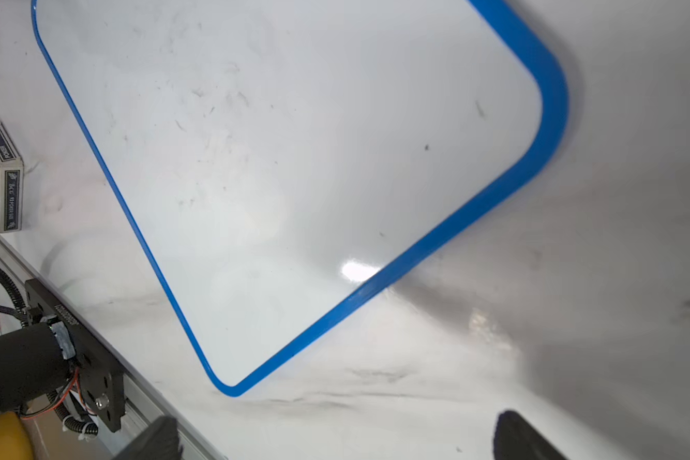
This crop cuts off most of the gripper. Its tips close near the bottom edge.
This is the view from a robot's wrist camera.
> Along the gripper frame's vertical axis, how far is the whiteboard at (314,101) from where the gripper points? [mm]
Up 75 mm
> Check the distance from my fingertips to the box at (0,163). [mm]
Around 418 mm
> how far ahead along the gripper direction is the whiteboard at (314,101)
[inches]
Around 3.1 in
